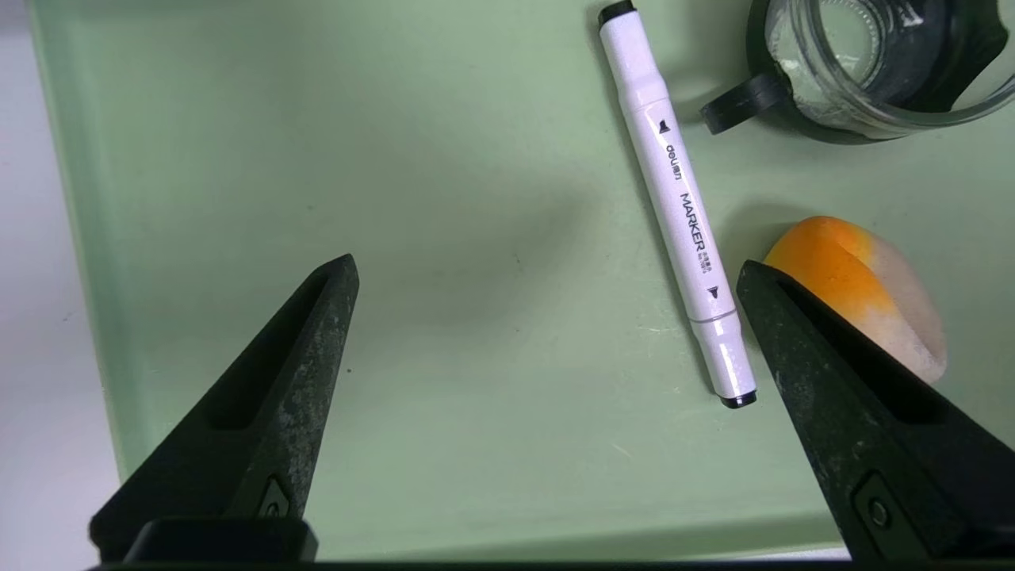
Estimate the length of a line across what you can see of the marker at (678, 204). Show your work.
True size ≈ 1.6 cm
Opposite edges: (655, 212), (701, 197)
Size in the image = √((701 − 655)² + (212 − 197)²) = 48 px
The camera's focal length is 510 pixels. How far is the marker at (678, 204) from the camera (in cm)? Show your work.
Distance = focal length × true size ÷ size in the image = 510 × 1.6 ÷ 48 = 17.0 cm
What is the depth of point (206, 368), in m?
0.201
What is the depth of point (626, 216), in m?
0.196
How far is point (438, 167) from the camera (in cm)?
19.3
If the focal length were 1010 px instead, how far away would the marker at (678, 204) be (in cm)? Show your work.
Distance = focal length × true size ÷ size in the image = 1010 × 1.6 ÷ 48 = 33.7 cm
